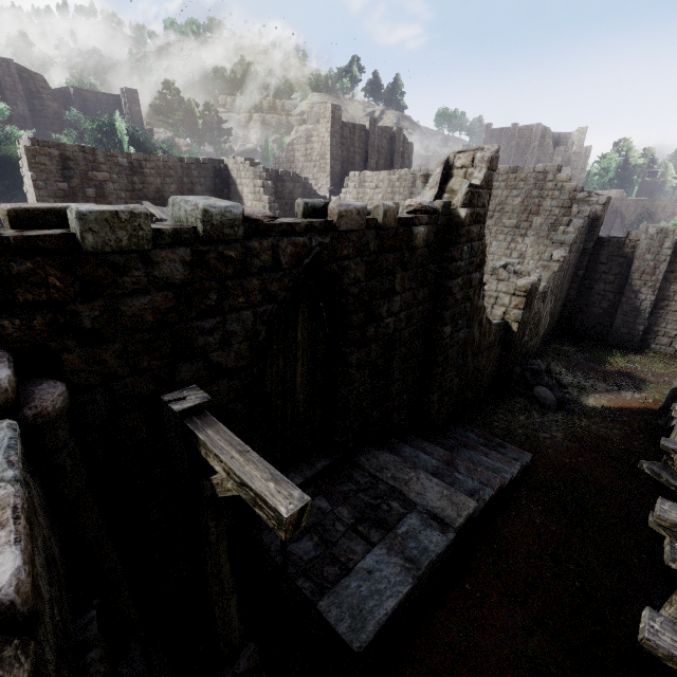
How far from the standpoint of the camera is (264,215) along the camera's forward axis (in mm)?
4004

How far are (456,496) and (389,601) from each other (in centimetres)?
228

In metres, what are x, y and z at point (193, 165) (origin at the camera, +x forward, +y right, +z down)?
(21.36, -9.18, -10.91)

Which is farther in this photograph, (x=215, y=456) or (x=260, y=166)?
(x=260, y=166)

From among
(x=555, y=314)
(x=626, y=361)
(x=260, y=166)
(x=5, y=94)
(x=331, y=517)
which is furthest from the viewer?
(x=5, y=94)

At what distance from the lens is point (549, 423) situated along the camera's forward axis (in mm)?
11305

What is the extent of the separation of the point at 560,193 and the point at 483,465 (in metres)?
17.2

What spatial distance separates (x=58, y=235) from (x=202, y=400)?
5.54 feet

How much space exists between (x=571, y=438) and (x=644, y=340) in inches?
506

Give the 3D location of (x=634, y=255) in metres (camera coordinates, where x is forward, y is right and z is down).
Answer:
(17.70, 15.46, -4.34)

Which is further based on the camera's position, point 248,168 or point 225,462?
point 248,168

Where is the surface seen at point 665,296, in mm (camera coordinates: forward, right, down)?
(17594, 17016, -2172)

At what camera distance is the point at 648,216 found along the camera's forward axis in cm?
5278

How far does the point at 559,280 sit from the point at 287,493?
60.8 ft

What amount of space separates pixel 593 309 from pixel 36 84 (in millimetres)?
47770

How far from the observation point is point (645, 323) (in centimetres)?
1802

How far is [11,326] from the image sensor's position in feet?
8.53

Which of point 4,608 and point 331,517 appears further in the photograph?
point 331,517

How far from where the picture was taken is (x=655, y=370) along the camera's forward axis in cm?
1586

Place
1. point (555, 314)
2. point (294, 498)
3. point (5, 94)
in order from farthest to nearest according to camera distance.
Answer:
point (5, 94) → point (555, 314) → point (294, 498)

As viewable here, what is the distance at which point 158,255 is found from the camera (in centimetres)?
318

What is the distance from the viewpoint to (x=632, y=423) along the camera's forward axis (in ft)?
37.8

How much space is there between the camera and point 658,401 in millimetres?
13109
